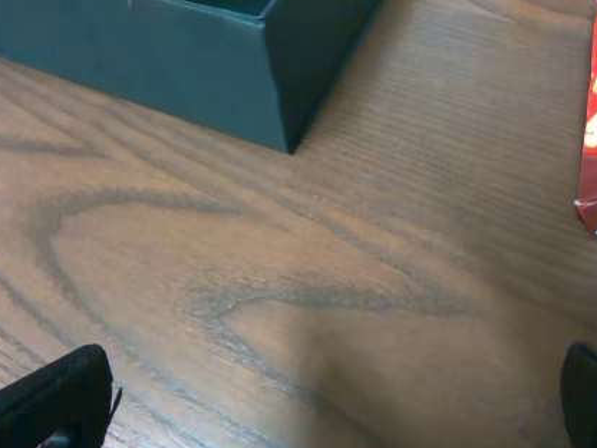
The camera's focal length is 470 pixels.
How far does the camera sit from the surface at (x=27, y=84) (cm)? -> about 27.5 cm
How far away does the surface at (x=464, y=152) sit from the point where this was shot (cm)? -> about 22.6 cm
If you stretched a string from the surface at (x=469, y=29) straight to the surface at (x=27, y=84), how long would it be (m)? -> about 0.260 m
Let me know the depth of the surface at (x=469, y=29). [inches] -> about 10.5 in
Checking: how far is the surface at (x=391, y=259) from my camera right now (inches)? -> about 8.0 in
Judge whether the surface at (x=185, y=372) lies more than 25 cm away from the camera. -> no
